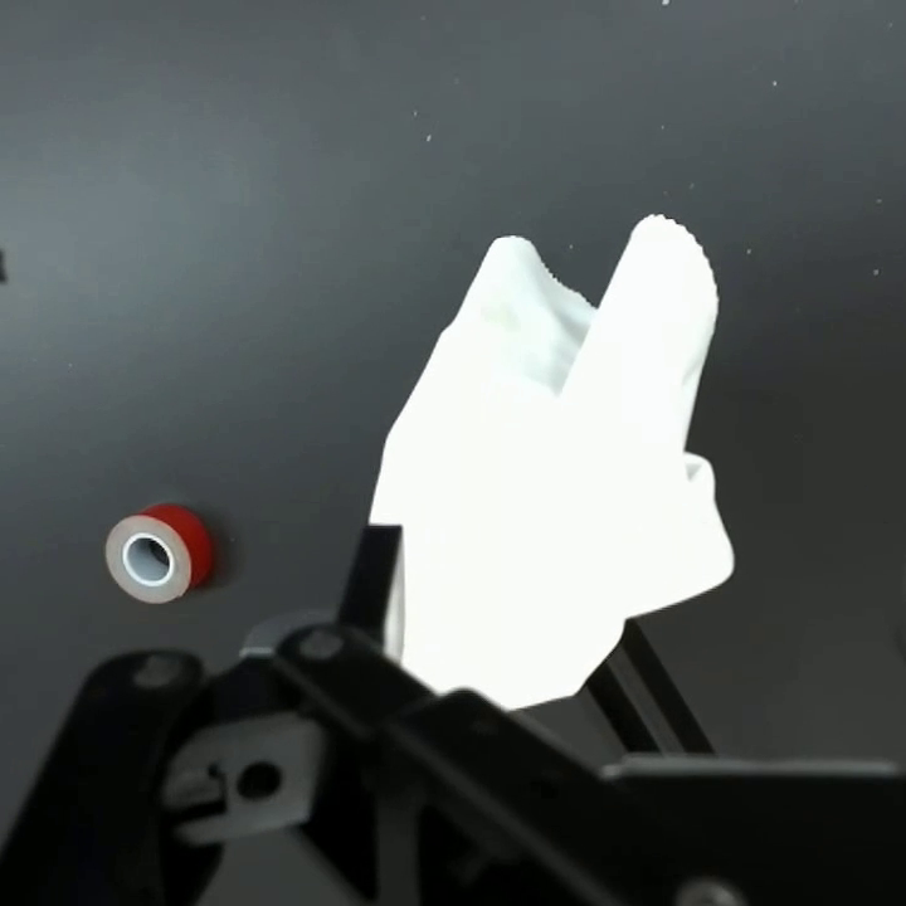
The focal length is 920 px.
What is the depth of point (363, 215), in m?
0.459
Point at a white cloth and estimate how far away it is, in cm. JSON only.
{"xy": [545, 492], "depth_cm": 21.9}
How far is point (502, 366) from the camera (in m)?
0.227
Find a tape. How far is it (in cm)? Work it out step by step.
Position in the image: (159, 542)
Endpoints: (112, 575), (207, 533)
Size in the image = sqrt((207 - 112)**2 + (575 - 533)**2) = 104 px
Physical size ~ 5.9 cm
Distance from the camera = focal length * physical size / size in the image = 920 * 5.9 / 104 = 52.2 cm
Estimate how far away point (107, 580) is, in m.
0.551
